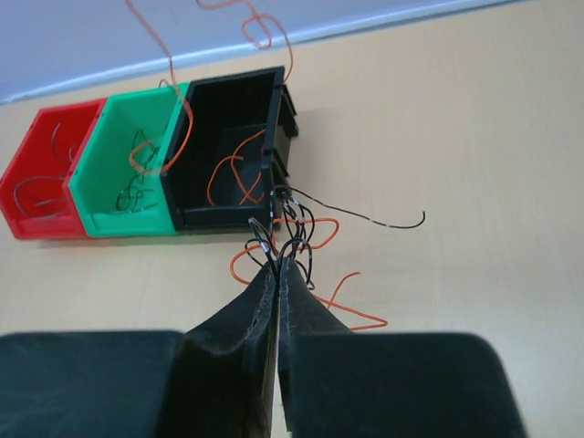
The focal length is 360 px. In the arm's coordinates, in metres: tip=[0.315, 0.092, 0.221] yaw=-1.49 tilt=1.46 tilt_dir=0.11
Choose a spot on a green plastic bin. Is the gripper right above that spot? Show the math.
Green plastic bin: pixel (120, 203)
Where the gripper would land: (355, 364)
Error right in the picture ≈ -0.273 m
Error up in the picture ≈ 0.207 m
Picture right, in the arm's axes = (cos(yaw), sin(yaw)) = (cos(-1.49), sin(-1.49)) = (0.081, -0.997)
Picture up, in the arm's axes = (-sin(yaw), cos(yaw)) = (0.997, 0.081)
Move = error right * picture right + error up * picture up = -0.273 * (0.081, -0.997) + 0.207 * (0.997, 0.081) = (0.184, 0.289) m
Goal = tip + move = (0.315, 0.092) + (0.184, 0.289) = (0.499, 0.381) m
Distance to move = sqrt(0.184^2 + 0.289^2) = 0.343 m
Lined up (within 0.02 m)? 0.343 >= 0.02, so no
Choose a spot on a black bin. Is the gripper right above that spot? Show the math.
Black bin: pixel (234, 107)
Where the gripper would land: (355, 364)
Error right in the picture ≈ -0.113 m
Error up in the picture ≈ 0.304 m
Picture right, in the arm's axes = (cos(yaw), sin(yaw)) = (cos(-1.49), sin(-1.49)) = (0.081, -0.997)
Picture up, in the arm's axes = (-sin(yaw), cos(yaw)) = (0.997, 0.081)
Move = error right * picture right + error up * picture up = -0.113 * (0.081, -0.997) + 0.304 * (0.997, 0.081) = (0.294, 0.137) m
Goal = tip + move = (0.315, 0.092) + (0.294, 0.137) = (0.609, 0.229) m
Distance to move = sqrt(0.294^2 + 0.137^2) = 0.324 m
Lined up (within 0.02 m)? 0.324 >= 0.02, so no
